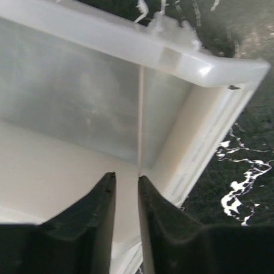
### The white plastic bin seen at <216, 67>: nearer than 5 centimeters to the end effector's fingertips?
Nope

